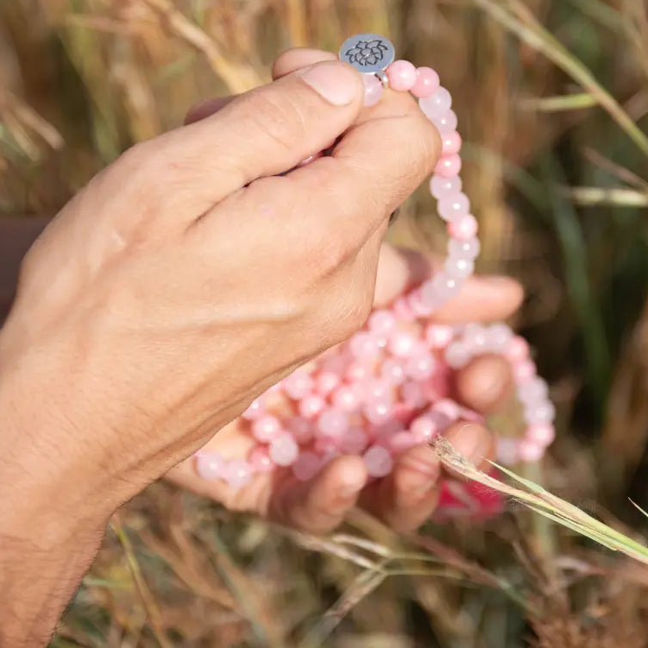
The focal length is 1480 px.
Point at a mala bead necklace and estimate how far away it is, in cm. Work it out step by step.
Position in the image: (396, 348)
Endpoints: (372, 475), (437, 75)
Span in pixels = √((437 - 372)² + (475 - 75)²) = 405 px
Real span ≈ 13.0 cm
Distance from the camera = focal length × real span / span in pixels = 1480 × 13.0 / 405 = 47.5 cm
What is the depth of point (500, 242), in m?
0.57
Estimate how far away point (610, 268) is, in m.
0.59
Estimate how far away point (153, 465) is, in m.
0.38
